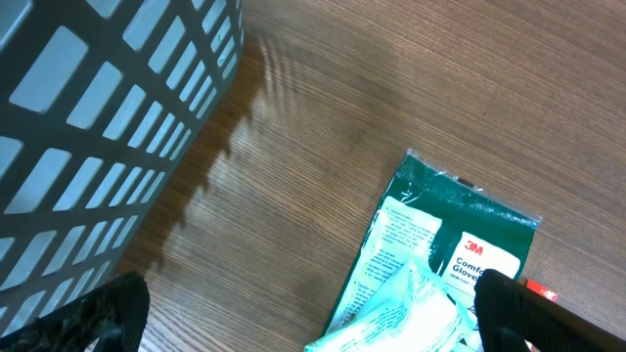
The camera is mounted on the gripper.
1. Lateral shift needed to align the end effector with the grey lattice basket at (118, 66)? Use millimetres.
Looks like 74 mm to the left.
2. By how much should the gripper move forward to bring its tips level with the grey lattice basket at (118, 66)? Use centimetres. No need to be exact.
Roughly 6 cm.
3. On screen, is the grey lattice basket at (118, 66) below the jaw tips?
No.
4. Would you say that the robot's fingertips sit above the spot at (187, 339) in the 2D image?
Yes.
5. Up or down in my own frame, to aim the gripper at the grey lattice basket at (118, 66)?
You'd move up.
